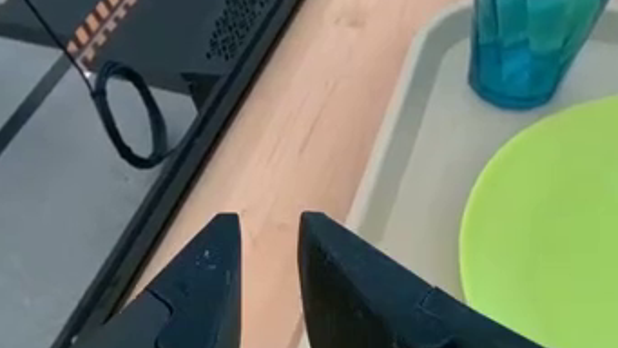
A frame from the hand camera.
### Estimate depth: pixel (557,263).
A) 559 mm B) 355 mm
B

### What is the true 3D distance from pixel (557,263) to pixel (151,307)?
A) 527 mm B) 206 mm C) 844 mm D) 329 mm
D

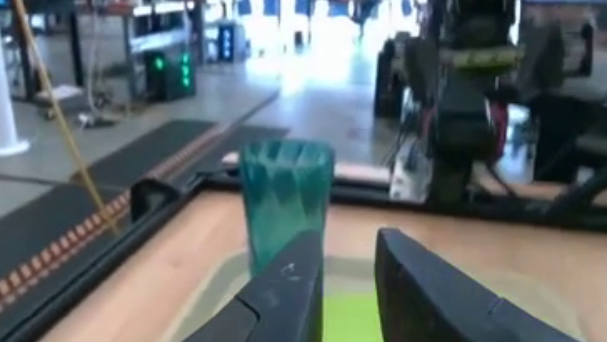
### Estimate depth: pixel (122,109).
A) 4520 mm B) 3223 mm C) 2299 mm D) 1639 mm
A

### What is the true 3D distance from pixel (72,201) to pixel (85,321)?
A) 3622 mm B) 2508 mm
B

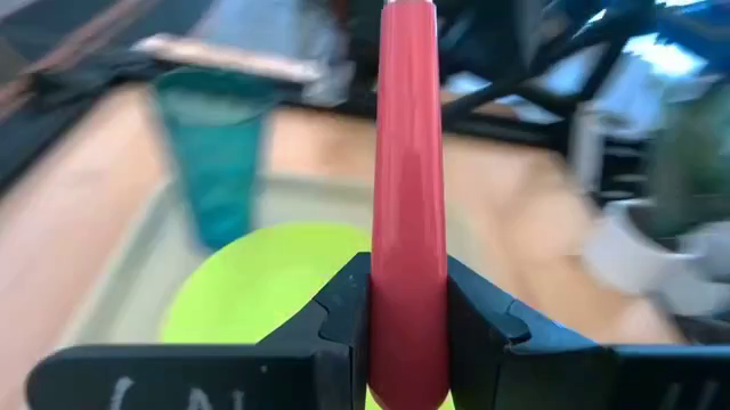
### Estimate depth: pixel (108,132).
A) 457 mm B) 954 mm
A

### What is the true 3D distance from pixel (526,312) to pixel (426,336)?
23 mm

